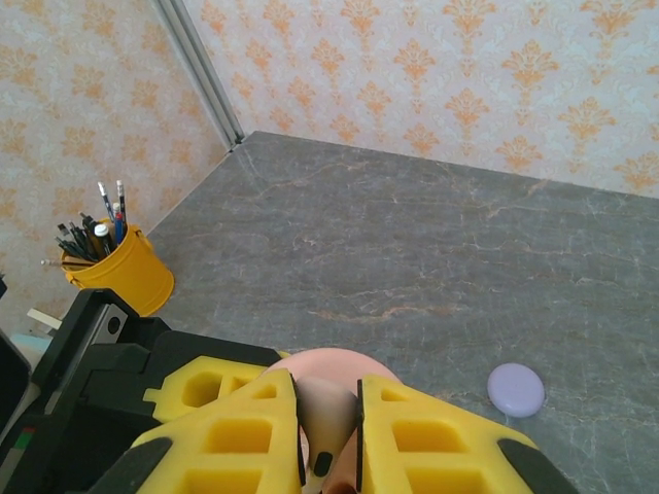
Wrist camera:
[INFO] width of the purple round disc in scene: 47 mm
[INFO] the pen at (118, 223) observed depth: 496 mm
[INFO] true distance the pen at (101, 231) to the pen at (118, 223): 21 mm
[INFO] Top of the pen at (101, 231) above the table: 140 mm
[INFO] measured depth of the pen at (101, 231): 488 mm
